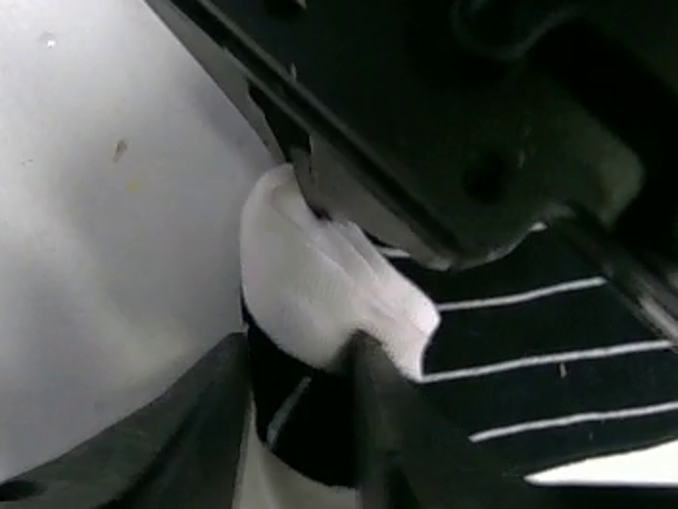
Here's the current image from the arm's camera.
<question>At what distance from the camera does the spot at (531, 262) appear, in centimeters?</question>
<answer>Approx. 17.1 centimeters.</answer>
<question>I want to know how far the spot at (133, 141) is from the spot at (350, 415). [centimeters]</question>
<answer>Approx. 6.7 centimeters.</answer>
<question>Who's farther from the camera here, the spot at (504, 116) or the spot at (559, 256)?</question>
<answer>The spot at (559, 256).</answer>
